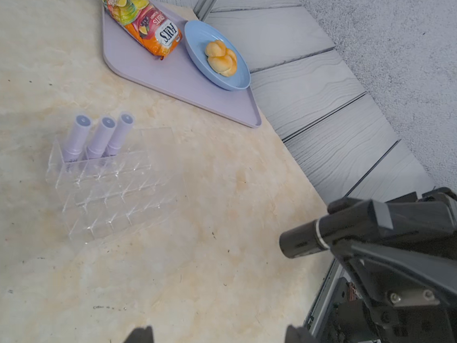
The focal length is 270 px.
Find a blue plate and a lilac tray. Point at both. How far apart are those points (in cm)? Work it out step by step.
Blue plate: at (201, 34), depth ≈ 65.9 cm
Lilac tray: at (171, 76), depth ≈ 53.1 cm
Offset in the image plane ≈ 15.2 cm
Depth offset = 65.9 − 53.1 = 12.8 cm
Total distance = √(offset in the image plane² + depth offset²) = √(15.2² + 12.8²) = 19.9 cm
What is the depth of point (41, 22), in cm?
40.3
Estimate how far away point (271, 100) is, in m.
0.776
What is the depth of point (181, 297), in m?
0.339
